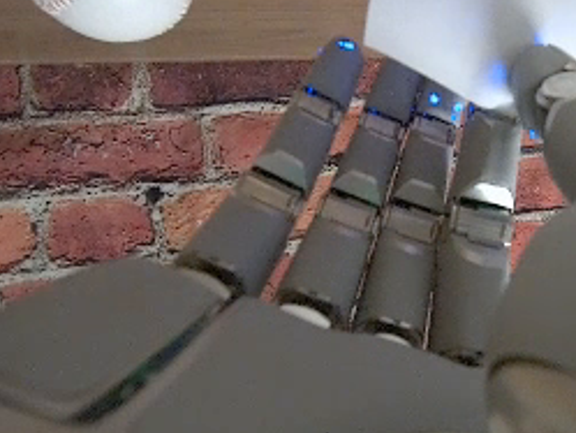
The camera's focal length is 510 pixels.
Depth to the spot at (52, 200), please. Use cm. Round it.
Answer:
Around 60 cm.
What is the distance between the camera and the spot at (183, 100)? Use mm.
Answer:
Around 596 mm.
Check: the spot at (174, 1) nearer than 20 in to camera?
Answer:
Yes.
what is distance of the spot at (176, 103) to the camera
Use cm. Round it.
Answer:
Around 60 cm.
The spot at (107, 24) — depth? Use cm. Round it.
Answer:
Around 28 cm.
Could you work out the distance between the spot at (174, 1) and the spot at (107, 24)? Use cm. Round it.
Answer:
Around 3 cm.
